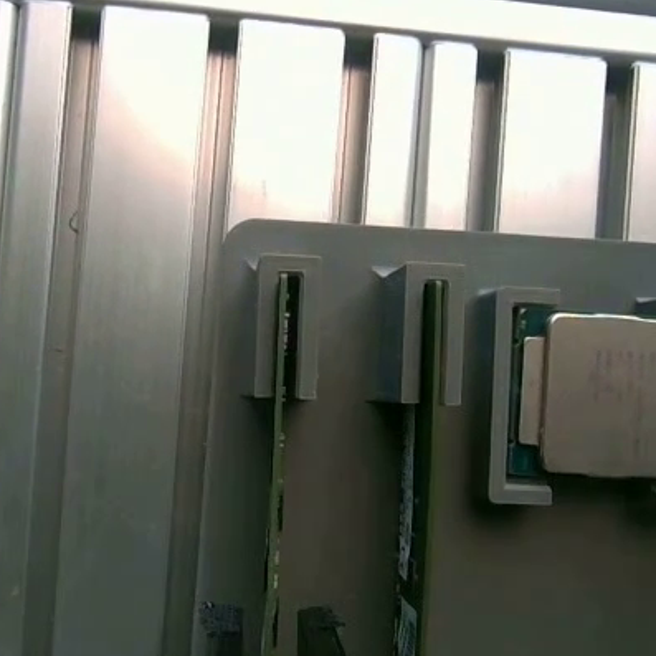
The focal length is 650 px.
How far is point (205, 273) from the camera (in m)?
0.186
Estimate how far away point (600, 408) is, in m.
0.171
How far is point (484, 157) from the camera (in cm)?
19.3
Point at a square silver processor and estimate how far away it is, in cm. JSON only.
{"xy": [612, 367], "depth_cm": 17.1}
